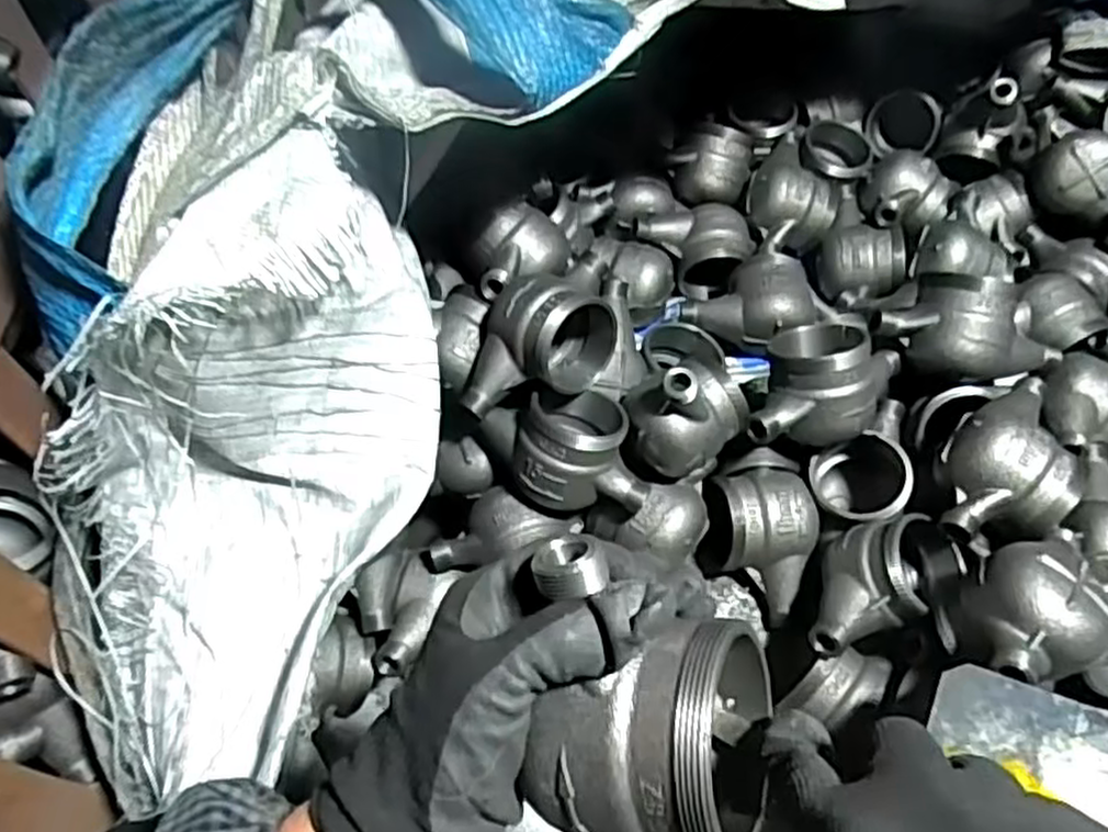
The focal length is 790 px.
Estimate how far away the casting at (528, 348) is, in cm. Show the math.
Edge pixels: (480, 346), (616, 345)
True span ~ 10.5 cm
Span in the image = sqrt((616 - 480)**2 + (346 - 345)**2) = 136 px
Depth = focal length * true span / span in the image = 790 * 10.5 / 136 = 61.0 cm
